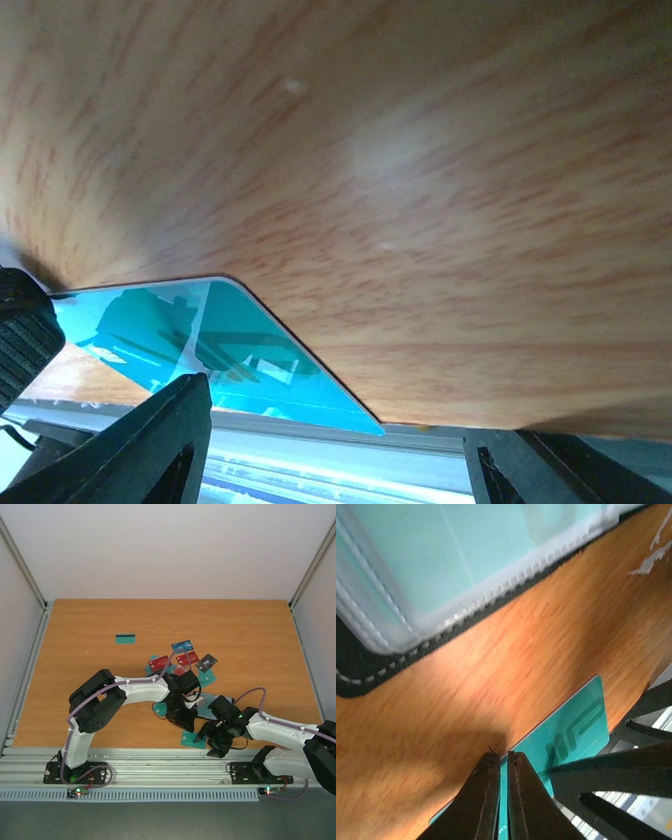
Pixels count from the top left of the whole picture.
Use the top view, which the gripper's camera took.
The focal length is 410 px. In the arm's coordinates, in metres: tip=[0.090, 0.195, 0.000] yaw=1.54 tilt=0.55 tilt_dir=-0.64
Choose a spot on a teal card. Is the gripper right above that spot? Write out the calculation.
Teal card: pixel (242, 363)
Where the gripper would land: (335, 395)
Error right in the image ≈ -0.018 m
Error up in the image ≈ 0.017 m
Image right, in the arm's axes = (cos(yaw), sin(yaw)) = (cos(1.54), sin(1.54)) = (0.031, 1.000)
Image up, in the arm's axes = (-sin(yaw), cos(yaw)) = (-1.000, 0.031)
Move = error right × image right + error up × image up = -0.018 × (0.031, 1.000) + 0.017 × (-1.000, 0.031) = (-0.018, -0.017) m
New position = tip + move = (0.090, 0.195) + (-0.018, -0.017) = (0.072, 0.178) m
Distance to move = √((-0.018)² + (-0.017)²) = 0.025 m
Lined up (within 0.02 m)? 0.025 ≥ 0.02, so no
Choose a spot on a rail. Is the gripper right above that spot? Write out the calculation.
Rail: pixel (315, 457)
Where the gripper would land: (335, 395)
Error right in the image ≈ -0.007 m
Error up in the image ≈ -0.059 m
Image right, in the arm's axes = (cos(yaw), sin(yaw)) = (cos(1.54), sin(1.54)) = (0.031, 1.000)
Image up, in the arm's axes = (-sin(yaw), cos(yaw)) = (-1.000, 0.031)
Move = error right × image right + error up × image up = -0.007 × (0.031, 1.000) + (-0.059) × (-1.000, 0.031) = (0.059, -0.009) m
New position = tip + move = (0.090, 0.195) + (0.059, -0.009) = (0.149, 0.186) m
Distance to move = √(0.059² + (-0.009)²) = 0.060 m
Lined up (within 0.02 m)? 0.060 ≥ 0.02, so no
